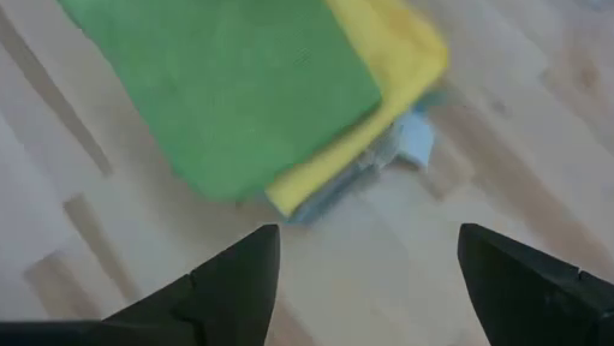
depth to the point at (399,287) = 28.2 centimeters
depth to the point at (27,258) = 28.0 centimeters
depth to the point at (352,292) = 28.0 centimeters
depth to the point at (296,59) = 24.3 centimeters
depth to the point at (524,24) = 34.8 centimeters
